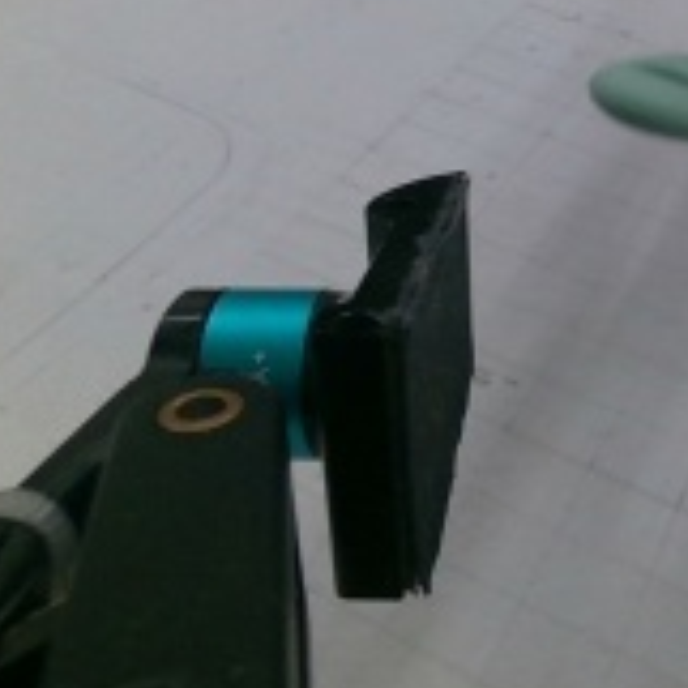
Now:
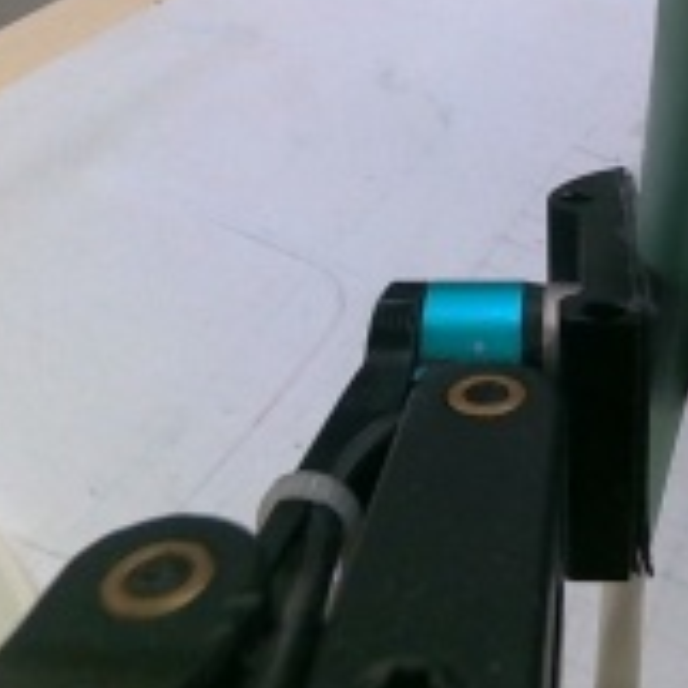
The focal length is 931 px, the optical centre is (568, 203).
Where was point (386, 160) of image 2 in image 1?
[306, 12]
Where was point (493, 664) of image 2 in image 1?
on the gripper
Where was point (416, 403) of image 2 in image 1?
on the gripper
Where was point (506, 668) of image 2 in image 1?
on the gripper
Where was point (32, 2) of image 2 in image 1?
out of view
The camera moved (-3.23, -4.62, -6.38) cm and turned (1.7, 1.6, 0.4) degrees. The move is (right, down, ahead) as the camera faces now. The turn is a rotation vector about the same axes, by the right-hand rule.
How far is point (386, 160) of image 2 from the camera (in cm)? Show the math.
Same point in image 1: (306, 12)
Lens distortion: small
With the camera's turn undone = (306, 12) rotated by (-1.7, -1.6, -0.4) degrees = (278, 41)
Disparity in y = 41 − 160 = -119 px
Pixels from centre = 41 − 203 = -162 px
Depth = (focal length × move down − pixels from centre × move ahead) / disparity = (931 × (-4.62) − (-162) × (-6.38)) / (-119) = (-4301.22 − 1033.56) / (-119) = -5334.78 / (-119) = 44.8 cm
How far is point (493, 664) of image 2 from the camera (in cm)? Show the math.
Same point in image 1: it moves with the camera, so can't triangulate
Estimated depth ≈ 4.8 cm
